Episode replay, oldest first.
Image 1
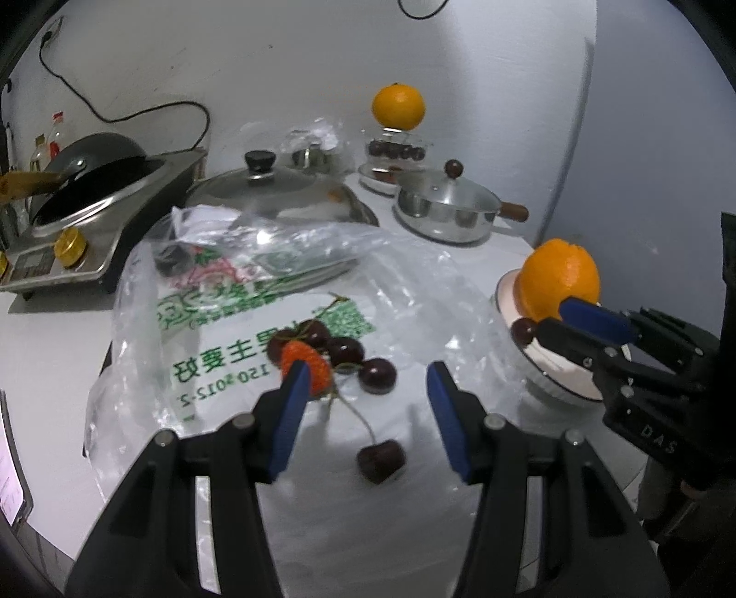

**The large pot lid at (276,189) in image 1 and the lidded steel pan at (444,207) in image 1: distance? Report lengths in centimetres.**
21.2 cm

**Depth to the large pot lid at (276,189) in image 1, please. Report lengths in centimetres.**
31.4 cm

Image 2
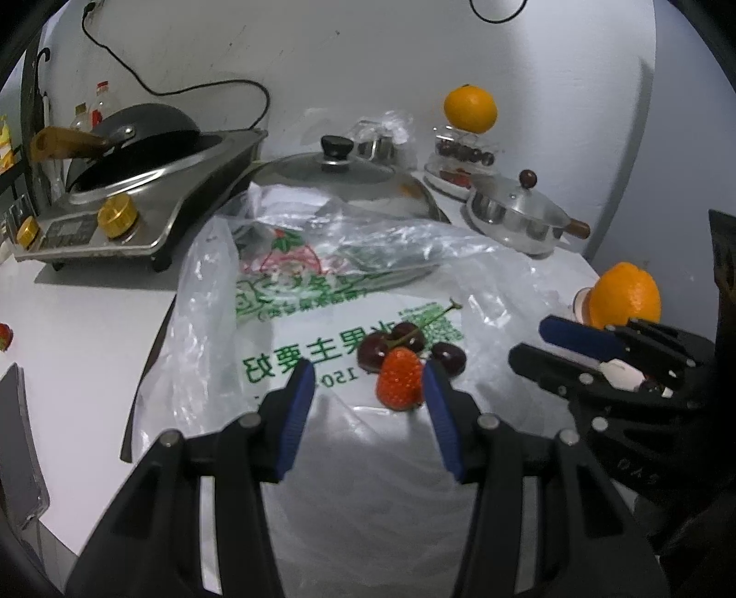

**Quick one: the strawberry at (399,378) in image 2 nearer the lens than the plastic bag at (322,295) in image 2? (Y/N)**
Y

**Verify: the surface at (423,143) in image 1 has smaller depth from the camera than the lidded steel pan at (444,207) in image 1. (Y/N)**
N

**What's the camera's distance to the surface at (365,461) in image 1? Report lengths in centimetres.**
14.1 cm

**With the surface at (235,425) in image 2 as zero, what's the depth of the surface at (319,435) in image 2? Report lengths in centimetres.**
8.3 cm

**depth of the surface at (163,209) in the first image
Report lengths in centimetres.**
31.4 cm

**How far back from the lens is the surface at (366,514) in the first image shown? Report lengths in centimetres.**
12.9 cm

